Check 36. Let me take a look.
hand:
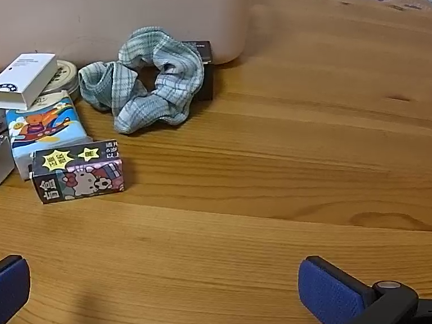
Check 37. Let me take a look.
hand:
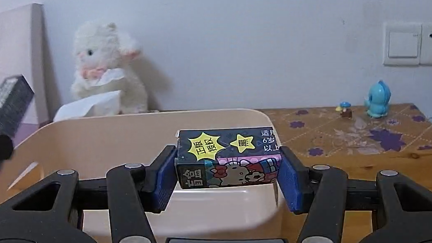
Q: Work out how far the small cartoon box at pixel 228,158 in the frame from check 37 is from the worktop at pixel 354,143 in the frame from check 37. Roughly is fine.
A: ~417mm
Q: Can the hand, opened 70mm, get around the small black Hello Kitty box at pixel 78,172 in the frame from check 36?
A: Yes
